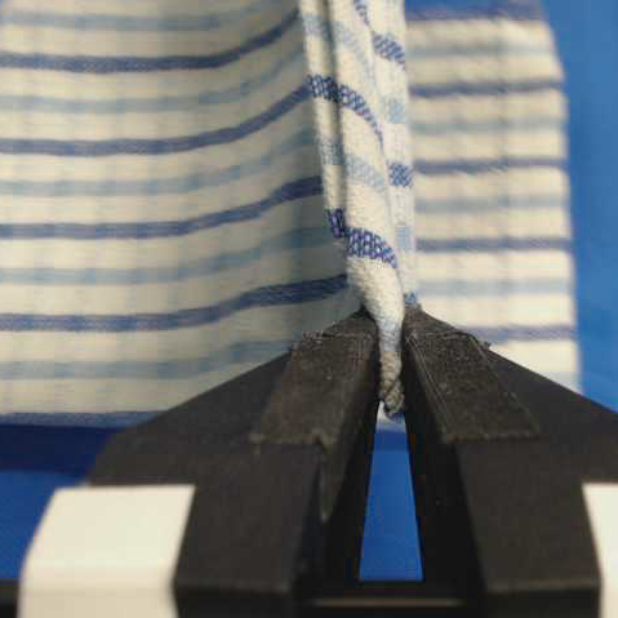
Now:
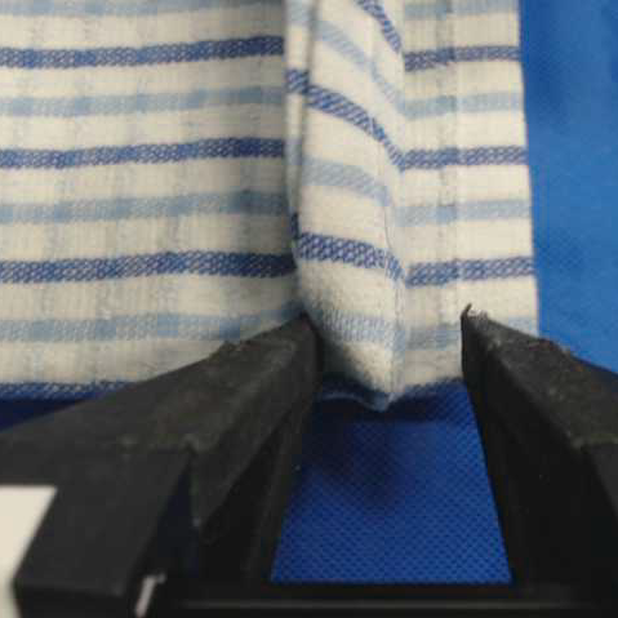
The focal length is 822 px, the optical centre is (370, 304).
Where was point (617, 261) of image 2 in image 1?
out of view
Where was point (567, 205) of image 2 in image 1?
[601, 284]
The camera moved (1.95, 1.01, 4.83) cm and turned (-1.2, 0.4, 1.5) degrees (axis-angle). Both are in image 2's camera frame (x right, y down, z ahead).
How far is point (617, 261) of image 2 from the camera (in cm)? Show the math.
Match in image 1: out of view, so can't triangulate
Estimated depth ≈ 18.2 cm
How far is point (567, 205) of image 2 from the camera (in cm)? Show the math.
Match in image 1: (601, 284)
Lens distortion: small
With the camera's turn undone = (601, 284) rotated by (1.2, -0.4, -1.5) degrees = (594, 261)
Parallax in y = 261 - 205 = 56 px
Pixels from centre = 261 - 304 = -43 px
Depth = (focal length * move down - pixels from centre * move ahead) / parallax = (822 * 1.01 - (-43) * 4.83) / 56 = (830.22 - (-207.69)) / 56 = 1037.91 / 56 = 18.5 cm
